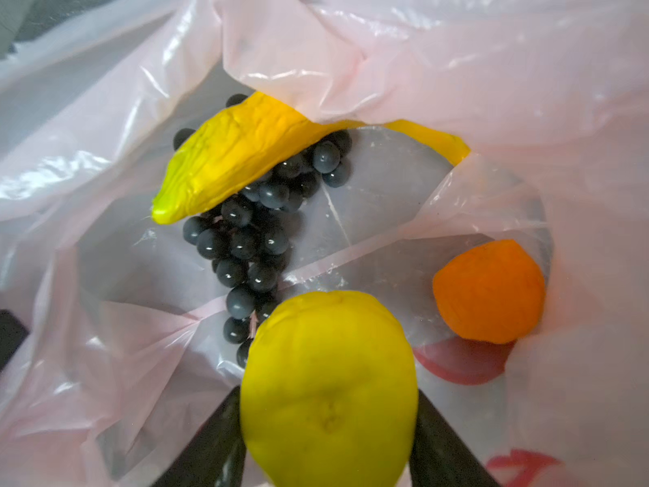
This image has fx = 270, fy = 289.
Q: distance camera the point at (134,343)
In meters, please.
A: 0.196 m
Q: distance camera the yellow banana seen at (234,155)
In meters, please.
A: 0.107 m
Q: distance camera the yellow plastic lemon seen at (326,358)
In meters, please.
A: 0.079 m
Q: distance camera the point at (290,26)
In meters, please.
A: 0.091 m
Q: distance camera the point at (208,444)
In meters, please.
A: 0.068 m
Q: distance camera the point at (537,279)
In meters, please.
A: 0.138 m
